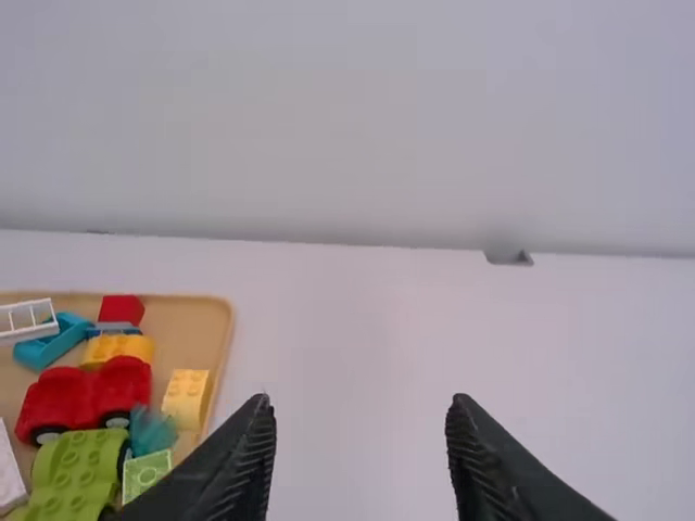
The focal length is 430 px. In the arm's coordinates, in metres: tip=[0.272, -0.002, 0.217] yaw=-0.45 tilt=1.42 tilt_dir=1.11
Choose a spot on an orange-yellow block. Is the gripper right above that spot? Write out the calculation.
Orange-yellow block: pixel (118, 347)
Going straight down, the gripper lands: below the picture
Error right in the picture ≈ -0.208 m
Error up in the picture ≈ 0.217 m
Picture right, in the arm's axes = (cos(yaw), sin(yaw)) = (cos(-0.45), sin(-0.45)) = (0.900, -0.435)
Picture up, in the arm's axes = (-sin(yaw), cos(yaw)) = (0.435, 0.900)
Move = error right × picture right + error up × picture up = -0.208 × (0.900, -0.435) + 0.217 × (0.435, 0.900) = (-0.093, 0.286) m
Goal = tip + move = (0.272, -0.002) + (-0.093, 0.286) = (0.179, 0.284) m
Length of the move = √((-0.093)² + 0.286²) = 0.301 m
Lined up (within 0.02 m)? 0.301 ≥ 0.02, so no
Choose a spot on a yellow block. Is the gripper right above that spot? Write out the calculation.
Yellow block: pixel (186, 396)
Going straight down, the gripper lands: below the picture
Error right in the picture ≈ -0.132 m
Error up in the picture ≈ 0.173 m
Picture right, in the arm's axes = (cos(yaw), sin(yaw)) = (cos(-0.45), sin(-0.45)) = (0.900, -0.435)
Picture up, in the arm's axes = (-sin(yaw), cos(yaw)) = (0.435, 0.900)
Move = error right × picture right + error up × picture up = -0.132 × (0.900, -0.435) + 0.173 × (0.435, 0.900) = (-0.044, 0.213) m
Goal = tip + move = (0.272, -0.002) + (-0.044, 0.213) = (0.228, 0.211) m
Length of the move = √((-0.044)² + 0.213²) = 0.217 m
Lined up (within 0.02 m)? 0.217 ≥ 0.02, so no
